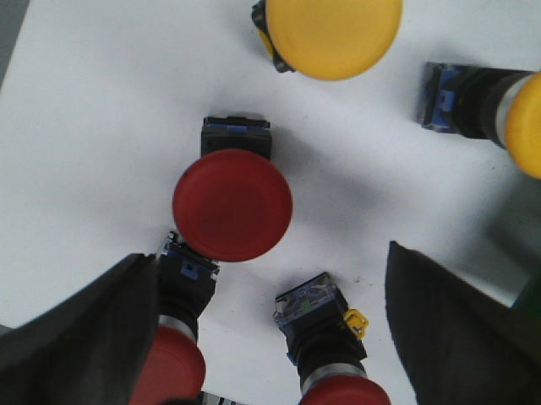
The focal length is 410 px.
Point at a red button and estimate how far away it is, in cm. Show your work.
Position in the image: (232, 200)
Edges: (172, 205), (292, 205)
Span in the image = 292 - 172 = 120 px
Real span ≈ 3.8 cm
Depth = focal length × real span / span in the image = 410 × 3.8 / 120 = 13.0 cm
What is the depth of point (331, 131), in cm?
20.5
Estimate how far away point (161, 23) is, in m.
0.18
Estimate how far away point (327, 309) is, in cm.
20.3
